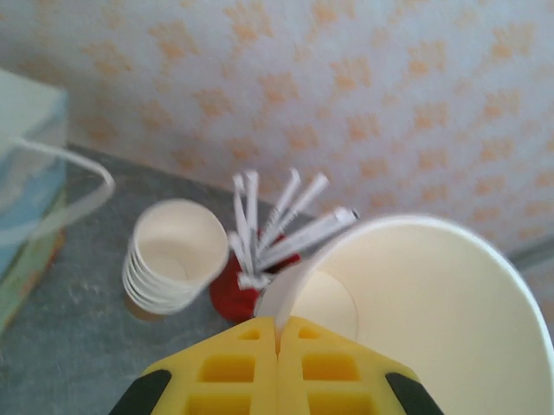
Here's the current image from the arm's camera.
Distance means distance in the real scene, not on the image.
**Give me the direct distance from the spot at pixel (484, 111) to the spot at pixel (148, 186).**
approx. 51.6 cm

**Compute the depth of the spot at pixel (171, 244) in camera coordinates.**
approx. 32.0 cm

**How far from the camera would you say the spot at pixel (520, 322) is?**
approx. 10.4 cm

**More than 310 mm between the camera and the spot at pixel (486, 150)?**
yes

